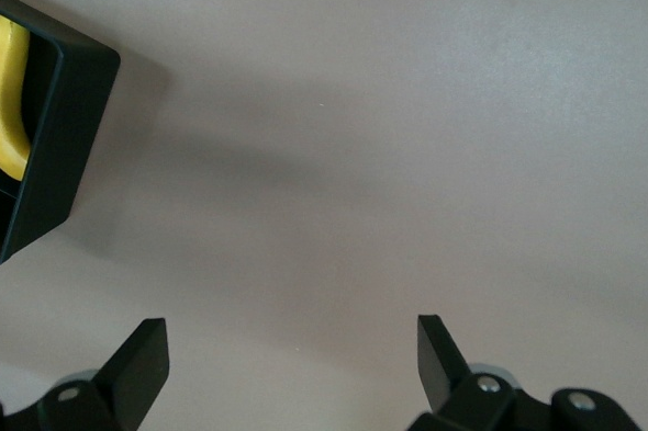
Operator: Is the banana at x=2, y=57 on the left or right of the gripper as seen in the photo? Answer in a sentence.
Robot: Relative to my fingers, the banana at x=2, y=57 is on my left.
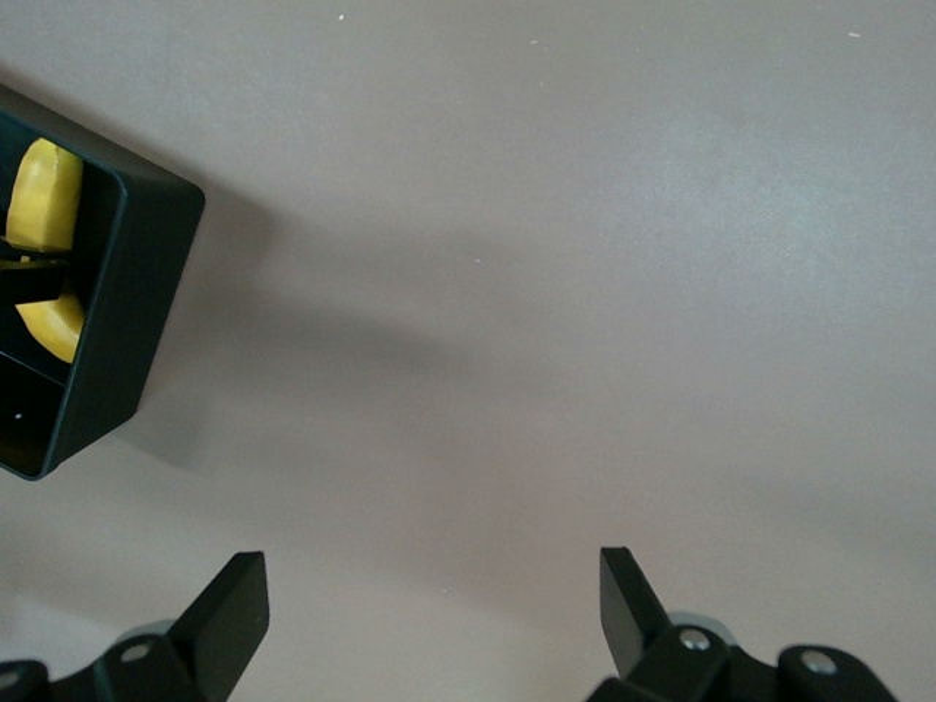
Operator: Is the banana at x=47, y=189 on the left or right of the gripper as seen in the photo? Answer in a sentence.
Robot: Relative to my fingers, the banana at x=47, y=189 is on my left.
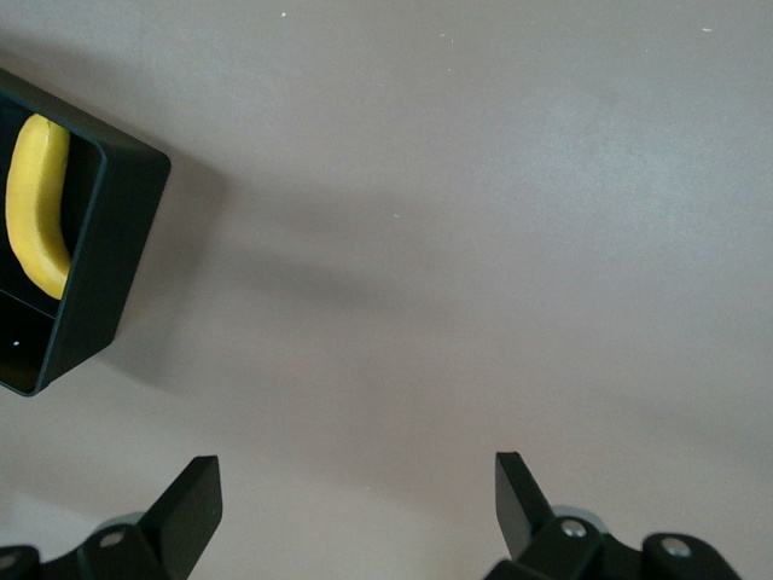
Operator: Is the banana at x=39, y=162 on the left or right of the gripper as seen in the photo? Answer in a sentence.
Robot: Relative to my fingers, the banana at x=39, y=162 is on my left.
